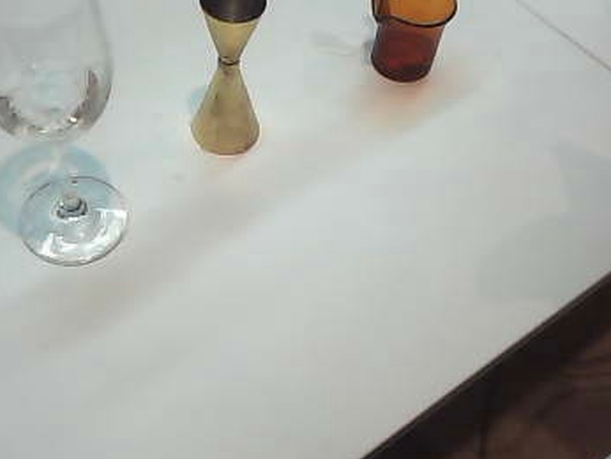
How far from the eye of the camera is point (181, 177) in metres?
0.58

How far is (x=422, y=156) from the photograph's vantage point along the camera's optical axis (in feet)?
2.02

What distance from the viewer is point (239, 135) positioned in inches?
23.30

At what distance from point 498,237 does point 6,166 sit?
35.7 centimetres

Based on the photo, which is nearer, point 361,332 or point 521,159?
point 361,332

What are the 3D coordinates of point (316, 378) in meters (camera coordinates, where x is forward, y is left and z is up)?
(0.504, -0.007, -0.093)

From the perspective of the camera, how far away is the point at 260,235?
22.03 inches

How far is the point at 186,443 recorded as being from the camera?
0.47m

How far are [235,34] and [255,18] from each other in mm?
17

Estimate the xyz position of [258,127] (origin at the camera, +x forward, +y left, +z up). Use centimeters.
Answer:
(60.9, 3.6, 7.8)

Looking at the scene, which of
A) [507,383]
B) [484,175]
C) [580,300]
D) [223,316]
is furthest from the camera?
[507,383]

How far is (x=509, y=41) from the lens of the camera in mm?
699

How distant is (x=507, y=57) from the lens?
0.69 meters

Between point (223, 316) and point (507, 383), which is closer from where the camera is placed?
point (223, 316)

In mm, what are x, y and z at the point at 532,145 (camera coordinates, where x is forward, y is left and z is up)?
(634, -173, 65)

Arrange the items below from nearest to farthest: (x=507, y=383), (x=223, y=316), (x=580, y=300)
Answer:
(x=223, y=316) < (x=580, y=300) < (x=507, y=383)

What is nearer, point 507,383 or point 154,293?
point 154,293

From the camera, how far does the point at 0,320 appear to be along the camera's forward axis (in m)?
0.50

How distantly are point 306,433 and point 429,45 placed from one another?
31.7 cm

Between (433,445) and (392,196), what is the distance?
49.8cm

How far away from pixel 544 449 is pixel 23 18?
82.4cm

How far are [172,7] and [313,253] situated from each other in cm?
27.2

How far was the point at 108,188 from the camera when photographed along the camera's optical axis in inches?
22.19
